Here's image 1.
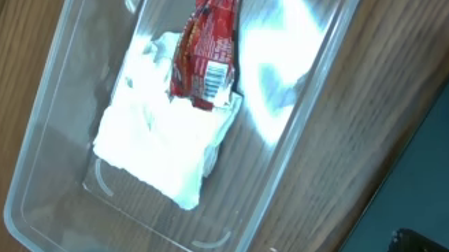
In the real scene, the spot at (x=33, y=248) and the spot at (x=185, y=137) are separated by 6.1in, point to point.
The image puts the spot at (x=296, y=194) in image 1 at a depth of 15.2in.
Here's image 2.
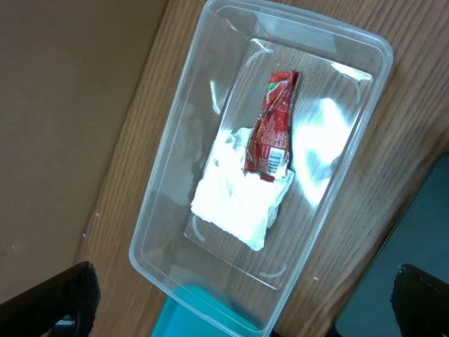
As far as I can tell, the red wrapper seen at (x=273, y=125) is 13.7in from the camera.
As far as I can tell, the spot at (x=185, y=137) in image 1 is 15.4in from the camera.
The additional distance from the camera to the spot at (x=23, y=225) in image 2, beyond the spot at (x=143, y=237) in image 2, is 2.4in.
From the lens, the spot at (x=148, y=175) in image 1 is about 16.4in away.
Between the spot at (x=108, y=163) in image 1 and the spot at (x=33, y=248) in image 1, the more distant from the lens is the spot at (x=108, y=163) in image 1.
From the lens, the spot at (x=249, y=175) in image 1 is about 15.5in away.
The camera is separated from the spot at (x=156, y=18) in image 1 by 15.4in.
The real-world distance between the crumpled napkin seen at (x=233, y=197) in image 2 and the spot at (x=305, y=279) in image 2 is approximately 5.5in.
